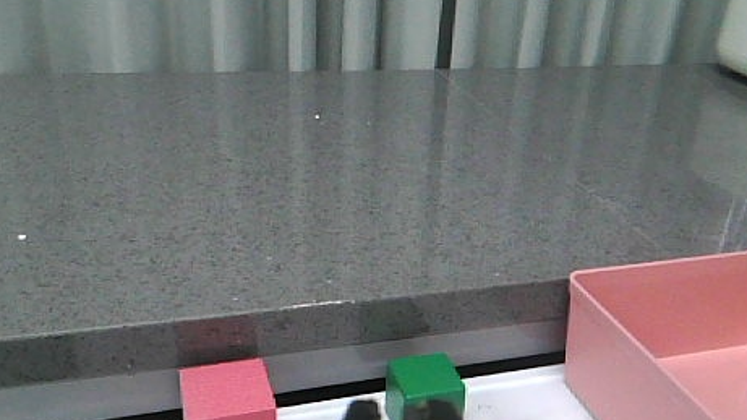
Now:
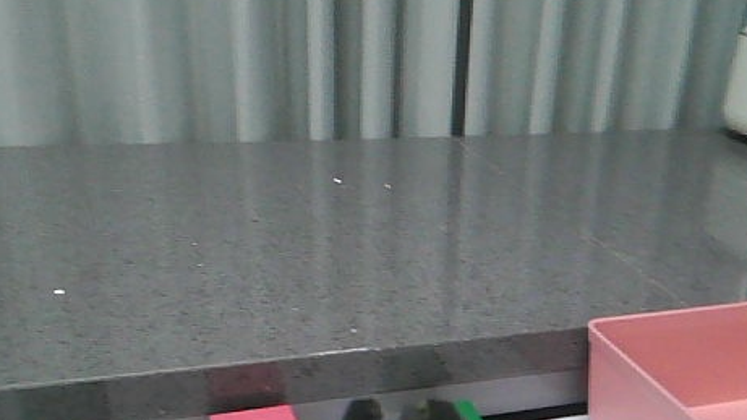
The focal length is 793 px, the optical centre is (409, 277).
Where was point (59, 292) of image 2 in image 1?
[21, 237]
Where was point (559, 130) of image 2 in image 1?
[548, 64]
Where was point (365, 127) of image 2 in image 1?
[347, 58]
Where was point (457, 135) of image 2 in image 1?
[443, 68]
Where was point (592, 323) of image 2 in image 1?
[572, 275]
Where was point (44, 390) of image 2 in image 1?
[5, 343]
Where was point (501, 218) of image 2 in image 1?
[484, 159]
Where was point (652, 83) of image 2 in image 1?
[645, 15]
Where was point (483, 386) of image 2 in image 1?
[459, 337]
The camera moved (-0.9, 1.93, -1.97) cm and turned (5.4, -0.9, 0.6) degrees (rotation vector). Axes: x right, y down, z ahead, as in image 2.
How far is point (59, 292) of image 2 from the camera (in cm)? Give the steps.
Same point in image 1: (21, 237)
Lens distortion: small
With the camera's turn undone = (21, 237) rotated by (-5.4, 0.9, -0.6) degrees = (36, 316)
Parallax in y = 316 - 292 = 24 px
Pixels from centre = 316 - 277 = 39 px
Depth = (focal length · move down - pixels from centre · move ahead) / parallax = (793 · 1.93 - 39 · (-1.97)) / 24 = (1530.49 - (-76.83)) / 24 = 1607.32 / 24 = 67.0 cm
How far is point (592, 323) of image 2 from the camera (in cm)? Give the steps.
Same point in image 1: (572, 275)
Lens distortion: small
With the camera's turn undone = (572, 275) rotated by (-5.4, 0.9, -0.6) degrees = (586, 348)
Parallax in y = 348 - 323 = 25 px
Pixels from centre = 348 - 277 = 71 px
Depth = (focal length · move down - pixels from centre · move ahead) / parallax = (793 · 1.93 - 71 · (-1.97)) / 25 = (1530.49 - (-139.87)) / 25 = 1670.36 / 25 = 66.8 cm
